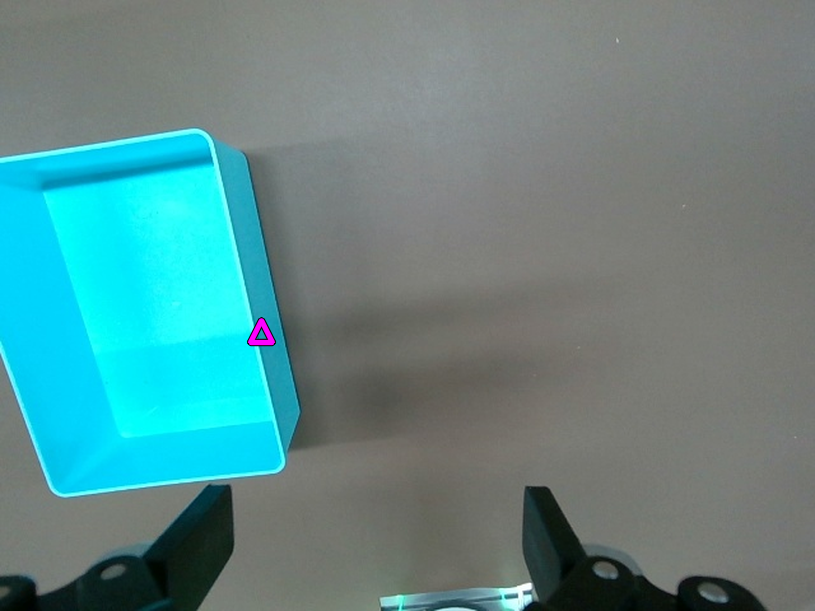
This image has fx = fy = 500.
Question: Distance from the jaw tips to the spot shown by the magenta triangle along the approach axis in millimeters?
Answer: 298 mm

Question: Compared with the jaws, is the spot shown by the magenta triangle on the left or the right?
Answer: left

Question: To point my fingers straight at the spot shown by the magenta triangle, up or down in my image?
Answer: up

